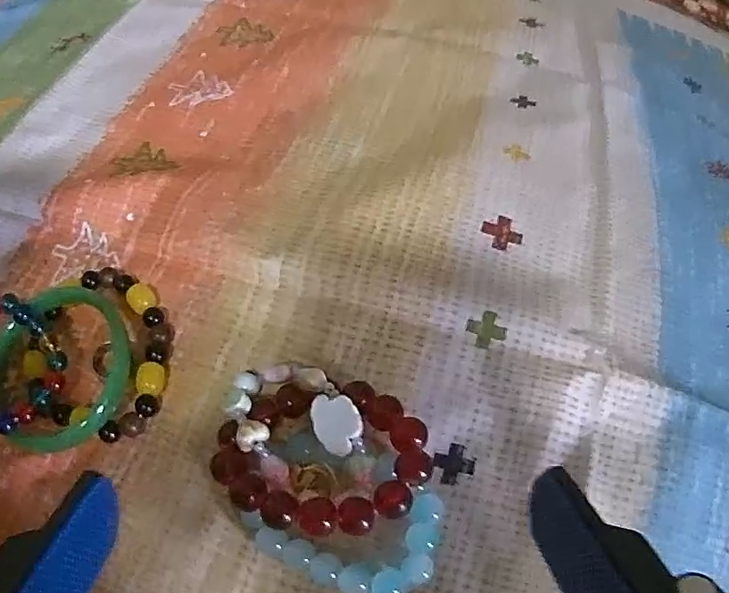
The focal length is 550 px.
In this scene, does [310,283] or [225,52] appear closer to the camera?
[310,283]

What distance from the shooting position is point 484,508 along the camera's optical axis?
185 mm

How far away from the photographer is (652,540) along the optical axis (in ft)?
0.579

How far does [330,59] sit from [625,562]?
327 millimetres

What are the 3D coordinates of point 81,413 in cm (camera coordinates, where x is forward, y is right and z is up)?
(19.7, -11.4, -4.6)

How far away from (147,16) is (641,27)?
1.368ft

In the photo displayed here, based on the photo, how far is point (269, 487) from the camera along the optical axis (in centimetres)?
17.8

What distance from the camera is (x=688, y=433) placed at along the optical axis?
7.78 inches

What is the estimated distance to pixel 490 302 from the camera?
22.9cm

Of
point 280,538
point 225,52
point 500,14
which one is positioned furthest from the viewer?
point 500,14

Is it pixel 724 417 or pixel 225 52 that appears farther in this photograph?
pixel 225 52

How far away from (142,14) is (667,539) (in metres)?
0.464

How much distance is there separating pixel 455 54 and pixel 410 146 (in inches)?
4.27

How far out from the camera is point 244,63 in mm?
325

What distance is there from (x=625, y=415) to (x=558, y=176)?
0.135m

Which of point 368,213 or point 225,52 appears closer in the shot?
point 368,213

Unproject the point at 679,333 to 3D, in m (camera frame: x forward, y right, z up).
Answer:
(0.229, 0.149, -0.015)

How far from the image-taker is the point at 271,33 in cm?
34.7

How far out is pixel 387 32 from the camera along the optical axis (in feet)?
1.156

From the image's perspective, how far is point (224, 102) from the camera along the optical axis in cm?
30.3

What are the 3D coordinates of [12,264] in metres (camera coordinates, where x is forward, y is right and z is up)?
(0.235, -0.176, 0.019)

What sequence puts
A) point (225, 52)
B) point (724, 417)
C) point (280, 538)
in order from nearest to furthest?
1. point (280, 538)
2. point (724, 417)
3. point (225, 52)

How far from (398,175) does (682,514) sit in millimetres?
204
